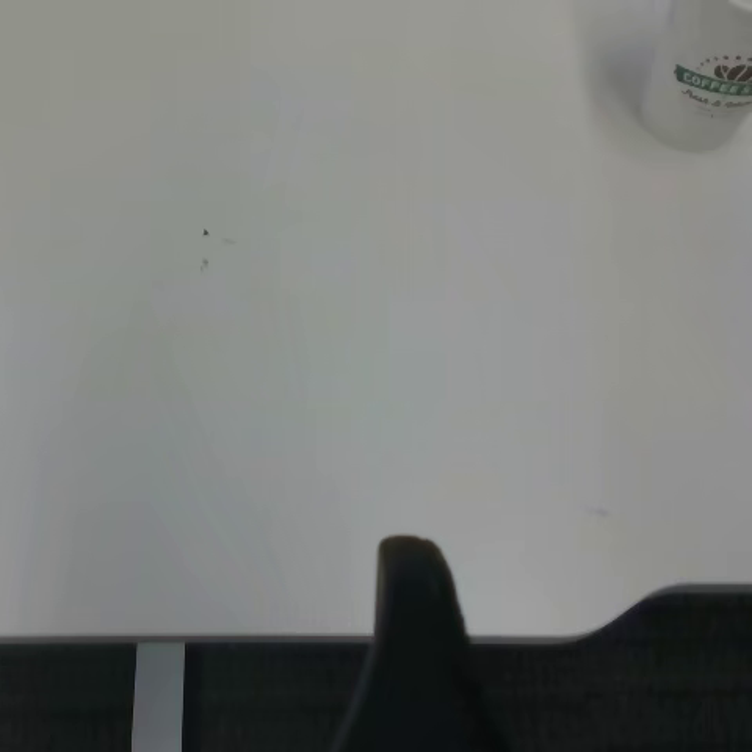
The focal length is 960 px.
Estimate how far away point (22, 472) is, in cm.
53.1
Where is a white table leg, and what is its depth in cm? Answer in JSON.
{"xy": [159, 701], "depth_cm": 122.3}
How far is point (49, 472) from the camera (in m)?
0.530
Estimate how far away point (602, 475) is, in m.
0.522
